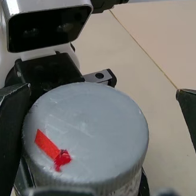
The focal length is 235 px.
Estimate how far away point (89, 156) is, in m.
0.074
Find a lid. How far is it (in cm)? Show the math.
Position in the image: (85, 134)
Endpoints: (22, 128), (145, 155)
Span in pixels = √((145 − 22)² + (155 − 128)²) = 126 px
Actual span ≈ 4.4 cm
Distance = focal length × actual span / span in pixels = 235 × 4.4 / 126 = 8.2 cm
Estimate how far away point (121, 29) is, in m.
0.543
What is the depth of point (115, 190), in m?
0.072
